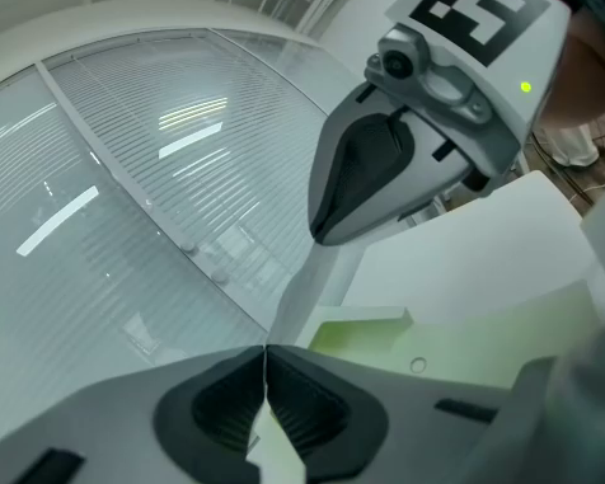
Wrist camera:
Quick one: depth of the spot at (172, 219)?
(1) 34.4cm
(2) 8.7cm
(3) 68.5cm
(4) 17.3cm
(1)

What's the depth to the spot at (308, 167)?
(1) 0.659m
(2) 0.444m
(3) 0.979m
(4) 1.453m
(1)

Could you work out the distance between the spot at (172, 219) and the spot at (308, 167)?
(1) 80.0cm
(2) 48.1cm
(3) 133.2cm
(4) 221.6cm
(2)

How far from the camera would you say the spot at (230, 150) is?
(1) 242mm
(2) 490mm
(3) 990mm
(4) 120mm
(2)

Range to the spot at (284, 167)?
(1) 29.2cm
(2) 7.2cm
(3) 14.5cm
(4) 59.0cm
(4)

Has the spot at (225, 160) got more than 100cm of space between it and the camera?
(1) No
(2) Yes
(1)

